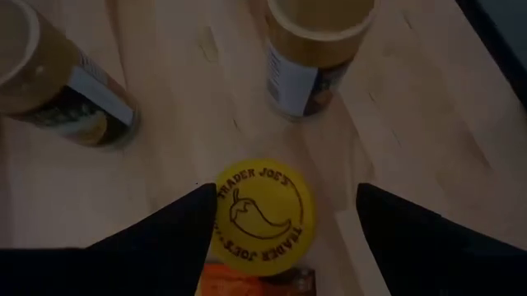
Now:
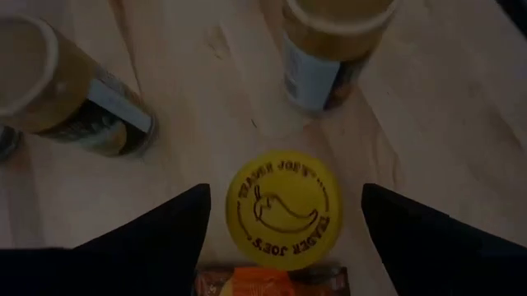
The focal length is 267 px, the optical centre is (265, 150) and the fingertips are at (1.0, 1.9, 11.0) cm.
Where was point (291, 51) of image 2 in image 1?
[273, 56]
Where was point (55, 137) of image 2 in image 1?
[31, 121]
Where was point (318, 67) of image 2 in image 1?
[297, 72]
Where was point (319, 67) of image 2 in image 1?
[298, 72]
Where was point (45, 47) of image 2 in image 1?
[27, 28]
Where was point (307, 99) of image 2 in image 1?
[288, 104]
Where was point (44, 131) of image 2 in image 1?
[18, 113]
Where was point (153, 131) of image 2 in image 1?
[135, 125]
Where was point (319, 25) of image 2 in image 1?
[299, 30]
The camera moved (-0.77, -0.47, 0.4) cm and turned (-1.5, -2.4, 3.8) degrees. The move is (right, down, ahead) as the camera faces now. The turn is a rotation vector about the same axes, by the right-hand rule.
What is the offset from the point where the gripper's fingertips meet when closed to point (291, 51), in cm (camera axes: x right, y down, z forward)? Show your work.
Match in image 1: (273, 56)
Lens distortion: small, but the point shifts too little to triangulate reliably
Depth ≈ 15.9 cm
Right of the camera = (x - centre x) × depth / focal length = (291 - 265) × 15.9 / 267 = 1.5 cm
Down from the camera = (y - centre y) × depth / focal length = (51 - 150) × 15.9 / 267 = -5.9 cm
From the fingertips = (right, down, depth) - fingertips = (1.5, -5.9, 15.9) - (1.0, 1.9, 11.0) = (0.5, -7.8, 4.9) cm
Between the fingers? no
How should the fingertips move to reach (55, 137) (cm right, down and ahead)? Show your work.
Match in image 1: (31, 121)
Lens distortion: small
Corrected for the turn = (31, 121) rotated by (1.5, 2.4, -3.8) degrees = (48, 130)
Disparity in x = 48 - 55 = -7 px, too small to triangulate
Depth ≈ 16.2 cm
Right of the camera ≈ -12.9 cm
Down from the camera ≈ -0.8 cm
From the fingertips = (right, down, depth) - fingertips = (-12.9, -0.8, 16.2) - (1.0, 1.9, 11.0) = (-13.9, -2.7, 5.2) cm
Between the fingers? no
